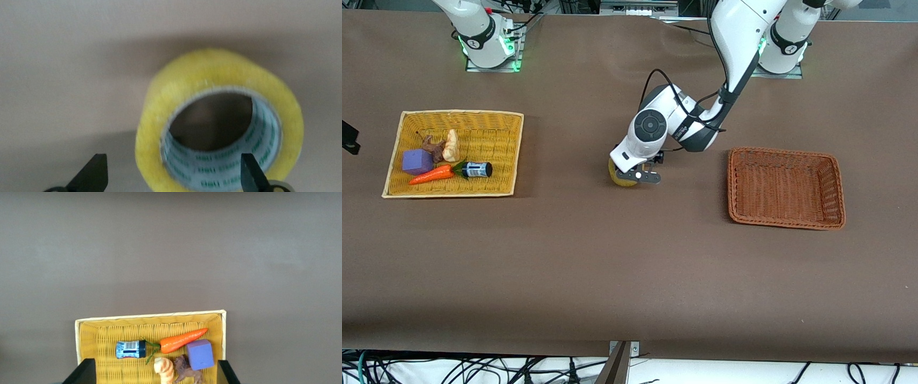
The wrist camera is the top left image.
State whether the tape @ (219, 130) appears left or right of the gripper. right
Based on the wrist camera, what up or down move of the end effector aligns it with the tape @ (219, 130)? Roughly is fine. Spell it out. twelve millimetres up
